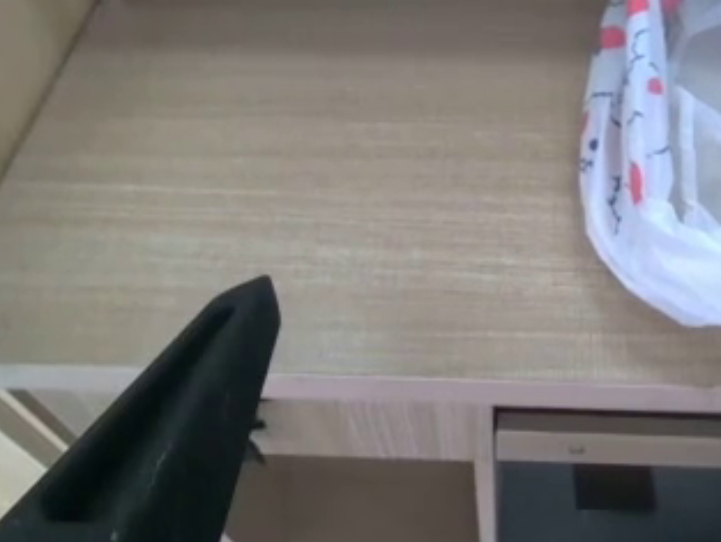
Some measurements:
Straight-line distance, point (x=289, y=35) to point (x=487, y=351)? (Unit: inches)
~12.2 inches
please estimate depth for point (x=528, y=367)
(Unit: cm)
~39.2 centimetres
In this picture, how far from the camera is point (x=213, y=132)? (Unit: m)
~0.532 metres
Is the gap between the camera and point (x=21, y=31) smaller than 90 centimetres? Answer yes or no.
Yes
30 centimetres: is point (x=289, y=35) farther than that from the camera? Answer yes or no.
Yes
